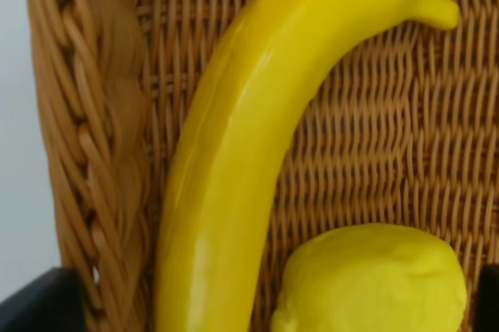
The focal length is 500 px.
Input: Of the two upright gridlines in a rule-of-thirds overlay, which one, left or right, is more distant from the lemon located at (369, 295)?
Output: Left
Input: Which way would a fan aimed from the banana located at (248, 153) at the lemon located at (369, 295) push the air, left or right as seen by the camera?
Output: Right
